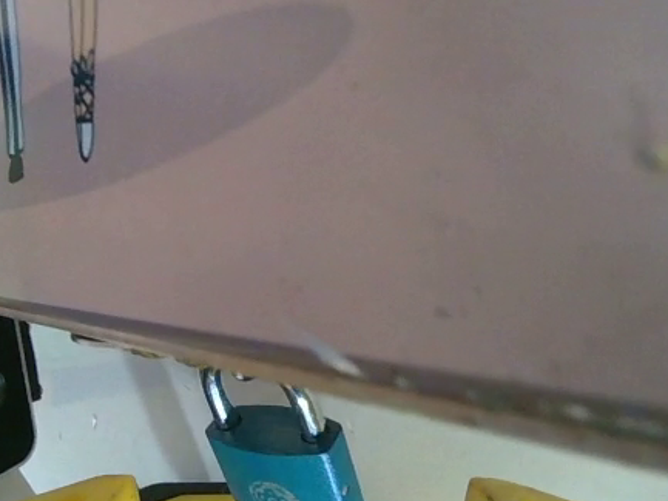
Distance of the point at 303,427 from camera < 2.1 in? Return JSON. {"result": false}
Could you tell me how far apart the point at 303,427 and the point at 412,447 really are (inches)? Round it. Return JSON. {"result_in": 2}
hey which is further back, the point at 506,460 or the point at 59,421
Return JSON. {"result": "point at 59,421"}
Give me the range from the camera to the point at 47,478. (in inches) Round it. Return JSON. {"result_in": 13}
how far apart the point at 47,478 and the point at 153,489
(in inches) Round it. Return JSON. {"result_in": 9}
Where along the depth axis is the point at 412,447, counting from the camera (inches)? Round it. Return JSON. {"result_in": 5}
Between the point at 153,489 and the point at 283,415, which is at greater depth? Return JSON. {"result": "point at 153,489"}
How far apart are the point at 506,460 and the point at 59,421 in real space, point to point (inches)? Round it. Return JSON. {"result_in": 10}
